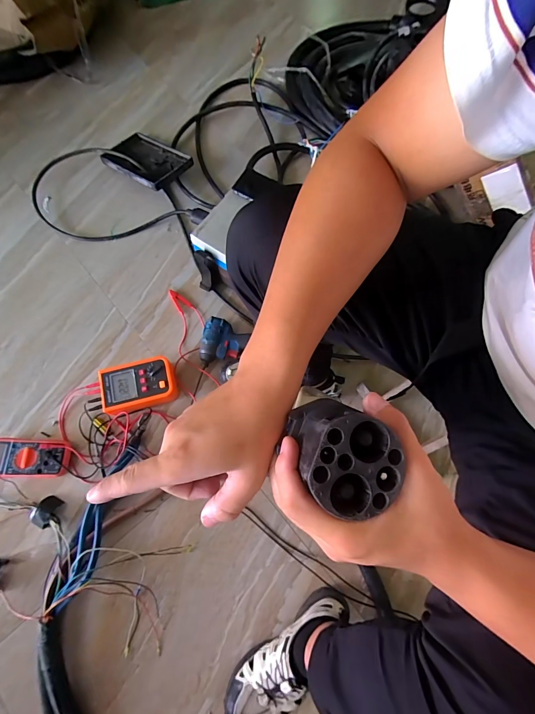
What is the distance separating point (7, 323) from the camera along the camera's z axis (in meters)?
0.867

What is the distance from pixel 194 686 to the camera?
634 millimetres

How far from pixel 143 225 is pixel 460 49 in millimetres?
954

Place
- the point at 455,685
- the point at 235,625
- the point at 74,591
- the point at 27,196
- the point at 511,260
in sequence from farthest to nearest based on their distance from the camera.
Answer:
the point at 27,196 → the point at 235,625 → the point at 74,591 → the point at 511,260 → the point at 455,685

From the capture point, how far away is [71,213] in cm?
99.4

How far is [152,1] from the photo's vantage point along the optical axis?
1447 millimetres

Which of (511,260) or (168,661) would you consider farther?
(168,661)

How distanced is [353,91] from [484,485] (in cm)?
123.9

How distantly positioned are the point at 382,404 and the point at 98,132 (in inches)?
53.19

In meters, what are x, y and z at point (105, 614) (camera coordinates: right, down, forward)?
(-0.332, 0.529, 0.666)

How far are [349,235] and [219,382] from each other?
58.1cm

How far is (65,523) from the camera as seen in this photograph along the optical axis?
2.349ft

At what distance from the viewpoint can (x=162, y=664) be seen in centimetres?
63.8

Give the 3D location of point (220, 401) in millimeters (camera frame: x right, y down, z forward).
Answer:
(-35, 33, 242)

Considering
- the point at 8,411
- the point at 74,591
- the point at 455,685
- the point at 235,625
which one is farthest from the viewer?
the point at 8,411

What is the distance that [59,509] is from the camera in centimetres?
71.4

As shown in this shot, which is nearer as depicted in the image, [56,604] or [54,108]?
[56,604]

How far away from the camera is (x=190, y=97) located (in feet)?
3.848

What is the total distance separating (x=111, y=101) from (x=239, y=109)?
451 mm

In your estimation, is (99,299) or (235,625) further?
(99,299)

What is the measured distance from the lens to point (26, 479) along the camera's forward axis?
71.2 centimetres

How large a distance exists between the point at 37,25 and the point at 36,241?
0.741m

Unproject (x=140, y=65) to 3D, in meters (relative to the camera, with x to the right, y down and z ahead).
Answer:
(-0.471, -1.081, 1.205)
